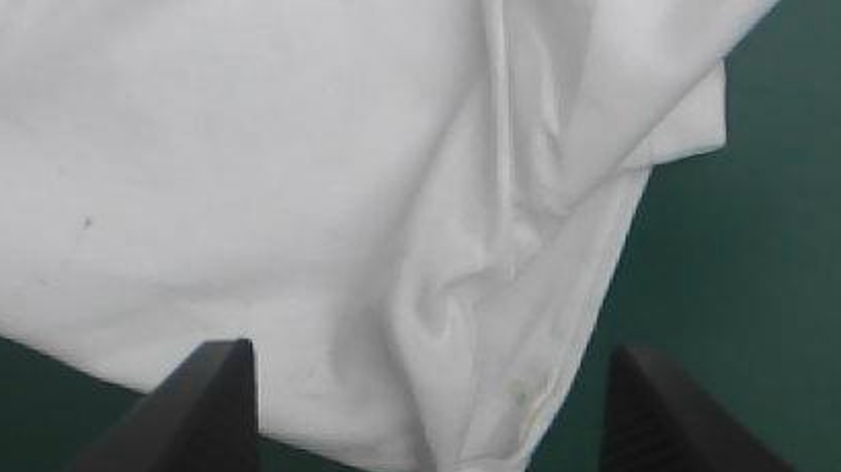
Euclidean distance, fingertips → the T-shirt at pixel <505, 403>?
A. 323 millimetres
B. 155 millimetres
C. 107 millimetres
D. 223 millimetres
C

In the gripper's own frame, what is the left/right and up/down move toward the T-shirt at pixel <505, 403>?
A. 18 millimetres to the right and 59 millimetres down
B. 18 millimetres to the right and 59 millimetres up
A

